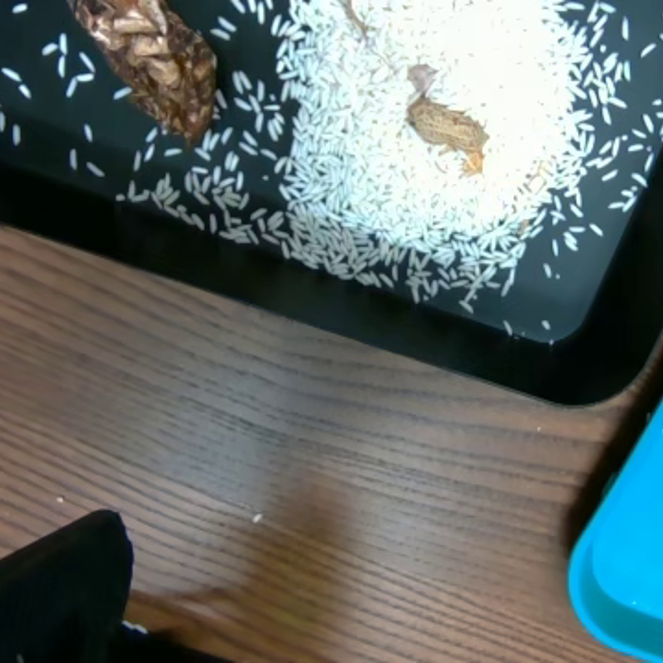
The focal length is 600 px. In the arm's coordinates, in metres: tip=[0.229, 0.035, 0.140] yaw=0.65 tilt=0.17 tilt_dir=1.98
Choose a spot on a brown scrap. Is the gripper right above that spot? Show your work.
Brown scrap: pixel (161, 56)
Going straight down, the gripper lands at: (401, 332)
Error right in the picture ~ -0.074 m
Error up in the picture ~ 0.088 m
Picture right, in the arm's axes = (cos(yaw), sin(yaw)) = (cos(0.65), sin(0.65)) = (0.796, 0.605)
Picture up, in the arm's axes = (-sin(yaw), cos(yaw)) = (-0.605, 0.796)
Move = error right * picture right + error up * picture up = -0.074 * (0.796, 0.605) + 0.088 * (-0.605, 0.796) = (-0.112, 0.025) m
New position = tip + move = (0.229, 0.035) + (-0.112, 0.025) = (0.117, 0.060) m
Length of the move = sqrt((-0.112)**2 + 0.025**2) = 0.115 m
Lined up (within 0.02 m)? 0.115 >= 0.02, so no
